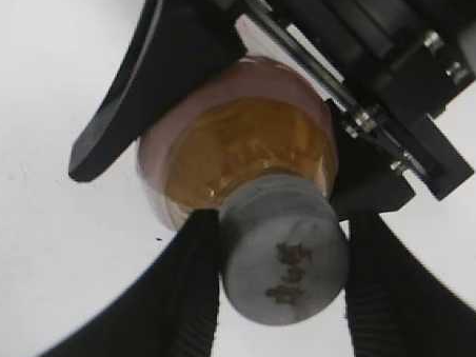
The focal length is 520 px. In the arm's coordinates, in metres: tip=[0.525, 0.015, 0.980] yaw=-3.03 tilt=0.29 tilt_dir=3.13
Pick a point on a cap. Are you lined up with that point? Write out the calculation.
Cap: pixel (285, 263)
Spot straight below the gripper: (286, 252)
Gap right in the image ≈ -0.004 m
Gap up in the image ≈ 0.009 m, ignoring height (the point only appears below the landing spot because of the viewpoint)
Image right, in the arm's axes = (cos(yaw), sin(yaw)) = (cos(-3.03), sin(-3.03)) = (-0.994, -0.111)
Image up, in the arm's axes = (-sin(yaw), cos(yaw)) = (0.111, -0.994)
Move = gap right × image right + gap up × image up = -0.004 × (-0.994, -0.111) + 0.009 × (0.111, -0.994) = (0.005, -0.009) m
New position = tip + move = (0.525, 0.015) + (0.005, -0.009) = (0.530, 0.006) m
Length of the move = √(0.005² + (-0.009)²) = 0.010 m
Lined up (within 0.02 m)? 0.010 < 0.02, so yes
